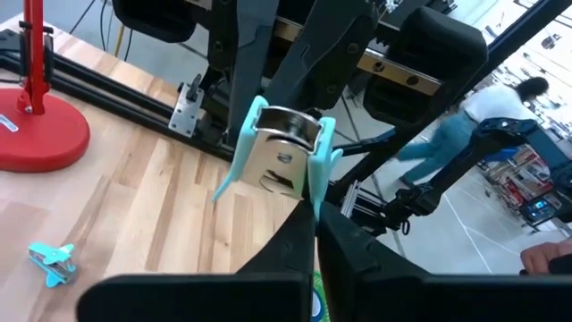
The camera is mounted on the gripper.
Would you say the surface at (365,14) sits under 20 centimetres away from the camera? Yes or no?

yes

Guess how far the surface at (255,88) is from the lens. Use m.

0.130 metres

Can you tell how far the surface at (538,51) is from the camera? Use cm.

384.6 centimetres

